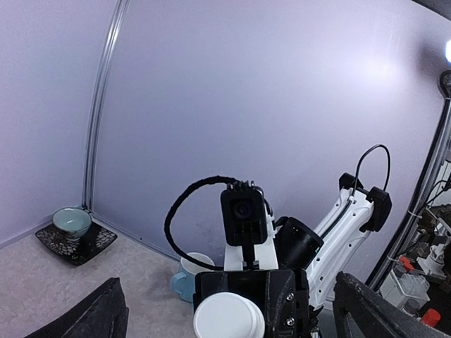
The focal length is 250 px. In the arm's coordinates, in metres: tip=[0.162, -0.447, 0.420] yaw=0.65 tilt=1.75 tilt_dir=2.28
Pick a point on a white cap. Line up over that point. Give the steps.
White cap: pixel (226, 315)
Where the gripper would land: (222, 309)
Gap right in the image ≈ 0.003 m
Gap up in the image ≈ -0.001 m
Image right, in the arm's axes = (cos(yaw), sin(yaw)) = (cos(0.65), sin(0.65)) = (0.796, 0.605)
Image up, in the arm's axes = (-sin(yaw), cos(yaw)) = (-0.605, 0.796)
Move = gap right * image right + gap up * image up = 0.003 * (0.796, 0.605) + (-0.001) * (-0.605, 0.796) = (0.003, 0.001) m
Target = tip + move = (0.162, -0.447) + (0.003, 0.001) = (0.165, -0.446) m
Distance to move = sqrt(0.003^2 + 0.001^2) = 0.003 m
Lined up already (within 0.02 m)? 0.003 < 0.02, so yes
